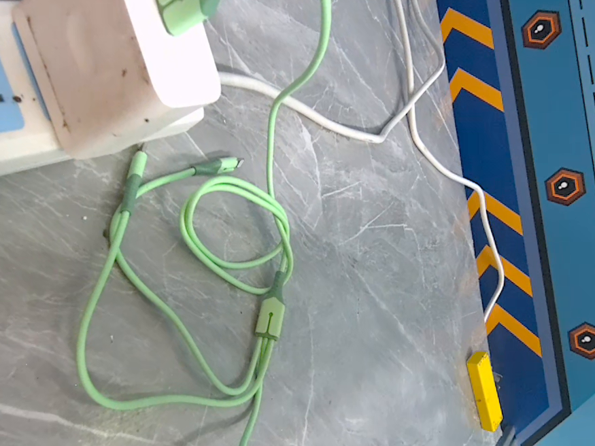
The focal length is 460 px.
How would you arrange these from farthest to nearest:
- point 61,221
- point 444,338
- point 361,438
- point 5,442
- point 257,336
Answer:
point 444,338 > point 361,438 > point 257,336 > point 61,221 > point 5,442

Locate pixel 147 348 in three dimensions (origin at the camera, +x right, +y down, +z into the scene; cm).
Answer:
(-7.4, 5.8, 21.2)

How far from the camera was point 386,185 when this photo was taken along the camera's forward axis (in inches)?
18.25

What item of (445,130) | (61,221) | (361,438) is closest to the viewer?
(61,221)

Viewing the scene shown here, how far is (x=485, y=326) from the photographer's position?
0.658m

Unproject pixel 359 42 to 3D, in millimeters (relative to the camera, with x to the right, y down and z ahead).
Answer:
(55, -157, 461)

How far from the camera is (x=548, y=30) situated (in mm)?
670

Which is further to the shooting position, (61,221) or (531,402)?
(531,402)

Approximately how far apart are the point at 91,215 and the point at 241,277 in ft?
0.330

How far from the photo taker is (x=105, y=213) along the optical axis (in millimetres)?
207

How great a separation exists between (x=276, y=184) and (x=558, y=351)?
56.1 cm

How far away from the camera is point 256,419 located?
0.867ft

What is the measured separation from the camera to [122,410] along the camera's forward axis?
0.640 feet

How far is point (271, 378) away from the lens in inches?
11.10

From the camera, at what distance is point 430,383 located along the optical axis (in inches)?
18.93

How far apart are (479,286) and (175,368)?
0.604 m

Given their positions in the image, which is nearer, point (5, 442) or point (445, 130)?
point (5, 442)

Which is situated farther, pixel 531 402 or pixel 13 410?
pixel 531 402

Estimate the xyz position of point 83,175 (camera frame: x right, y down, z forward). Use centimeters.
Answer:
(-9.8, -2.0, 20.2)

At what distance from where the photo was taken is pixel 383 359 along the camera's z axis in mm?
404

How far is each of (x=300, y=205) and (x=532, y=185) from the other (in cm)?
47.7

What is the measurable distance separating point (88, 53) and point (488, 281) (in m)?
0.685

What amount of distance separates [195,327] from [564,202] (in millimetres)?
600
